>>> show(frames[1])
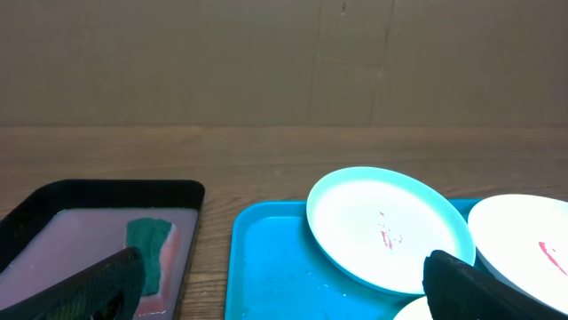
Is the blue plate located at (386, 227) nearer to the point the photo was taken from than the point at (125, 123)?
yes
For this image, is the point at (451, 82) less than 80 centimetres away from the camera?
yes
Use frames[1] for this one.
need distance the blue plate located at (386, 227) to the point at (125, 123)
51.1 centimetres
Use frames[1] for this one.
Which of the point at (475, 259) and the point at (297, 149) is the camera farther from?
the point at (297, 149)
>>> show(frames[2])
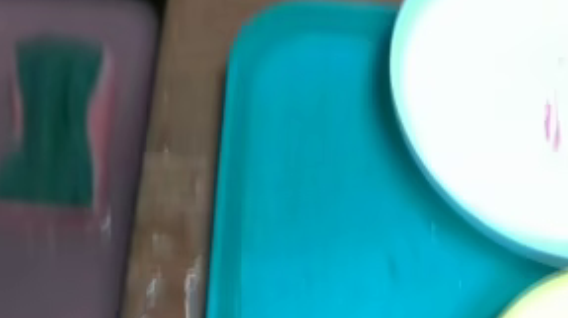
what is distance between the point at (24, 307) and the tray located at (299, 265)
12.8 centimetres
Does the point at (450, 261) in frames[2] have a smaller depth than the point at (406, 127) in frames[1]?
yes
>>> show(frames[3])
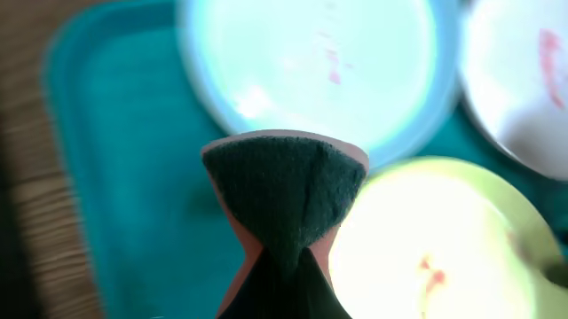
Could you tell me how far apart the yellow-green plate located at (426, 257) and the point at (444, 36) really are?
15.8 centimetres
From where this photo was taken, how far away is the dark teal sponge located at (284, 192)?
8.6 centimetres
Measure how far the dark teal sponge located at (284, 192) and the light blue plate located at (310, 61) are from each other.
13.6 centimetres
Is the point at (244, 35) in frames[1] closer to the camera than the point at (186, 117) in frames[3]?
no
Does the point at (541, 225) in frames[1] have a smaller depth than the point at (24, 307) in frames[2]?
no
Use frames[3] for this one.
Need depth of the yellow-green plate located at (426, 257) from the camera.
20.6 centimetres
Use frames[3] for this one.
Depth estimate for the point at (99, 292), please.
17.6 centimetres
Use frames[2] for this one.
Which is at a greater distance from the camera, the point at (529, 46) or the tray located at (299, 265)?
the point at (529, 46)
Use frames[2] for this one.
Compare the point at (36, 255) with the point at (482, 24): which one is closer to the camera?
the point at (36, 255)
